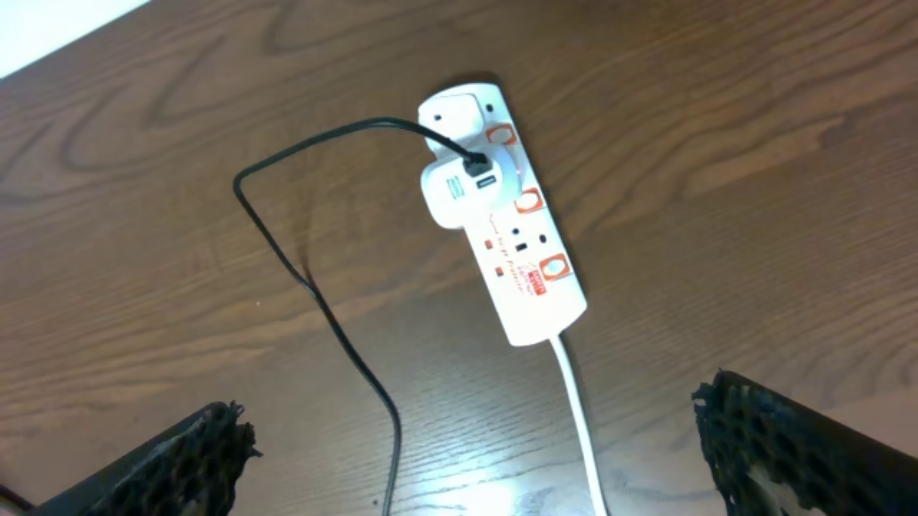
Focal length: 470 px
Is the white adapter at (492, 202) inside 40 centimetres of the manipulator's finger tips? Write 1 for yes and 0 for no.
1

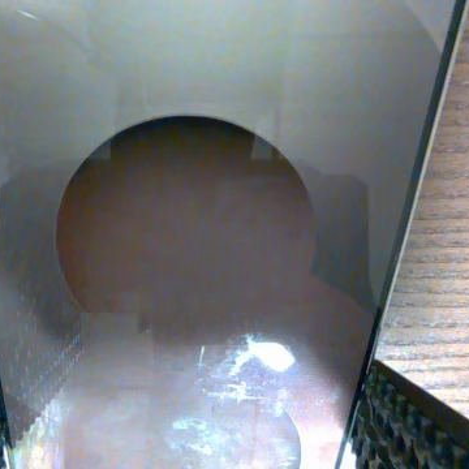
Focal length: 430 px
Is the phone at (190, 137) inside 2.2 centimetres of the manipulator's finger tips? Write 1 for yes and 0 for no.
0

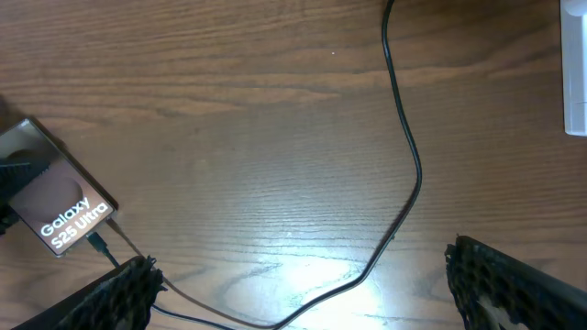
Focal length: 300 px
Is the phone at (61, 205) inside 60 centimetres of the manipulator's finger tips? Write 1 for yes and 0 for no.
1

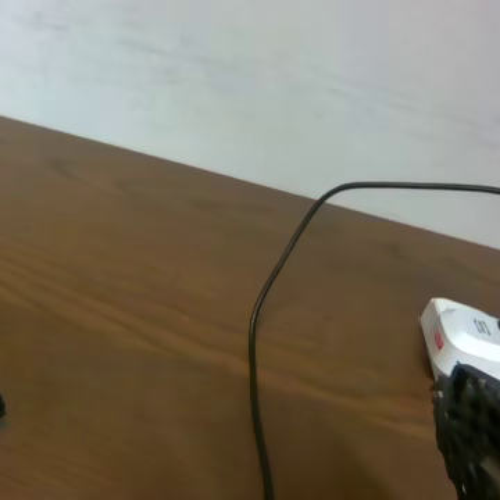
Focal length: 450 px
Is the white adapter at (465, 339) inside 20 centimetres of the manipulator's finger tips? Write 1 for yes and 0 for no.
0

